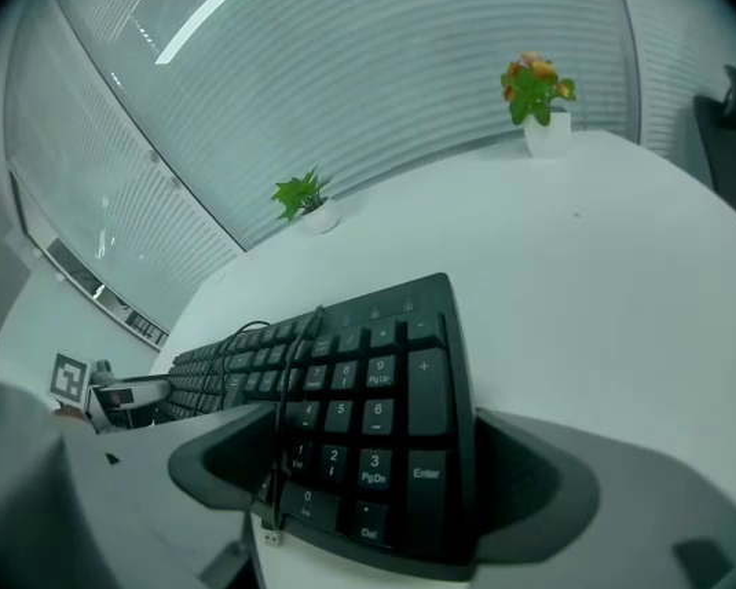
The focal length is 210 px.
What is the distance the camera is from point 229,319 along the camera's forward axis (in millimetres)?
311

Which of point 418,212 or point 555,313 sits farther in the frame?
point 418,212

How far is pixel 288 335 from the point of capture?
12.8 centimetres

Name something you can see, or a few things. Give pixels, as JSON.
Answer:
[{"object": "thin black cable", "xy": [285, 381]}]

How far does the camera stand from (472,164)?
0.279 meters

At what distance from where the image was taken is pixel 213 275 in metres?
0.594

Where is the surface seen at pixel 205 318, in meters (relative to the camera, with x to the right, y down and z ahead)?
(-0.355, 0.047, 0.386)

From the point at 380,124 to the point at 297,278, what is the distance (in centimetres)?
32.2

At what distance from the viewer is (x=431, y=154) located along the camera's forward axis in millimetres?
359

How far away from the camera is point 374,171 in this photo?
15.69 inches

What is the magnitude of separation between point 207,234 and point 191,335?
0.309 metres

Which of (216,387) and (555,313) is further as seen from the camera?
(216,387)

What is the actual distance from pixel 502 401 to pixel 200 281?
895mm

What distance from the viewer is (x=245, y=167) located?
15.71 inches

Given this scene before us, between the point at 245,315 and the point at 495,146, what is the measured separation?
19.92 inches

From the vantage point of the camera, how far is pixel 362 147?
0.368 meters

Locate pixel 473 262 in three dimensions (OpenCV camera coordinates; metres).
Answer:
(0.085, -0.027, 0.156)

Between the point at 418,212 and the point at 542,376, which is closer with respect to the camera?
the point at 542,376
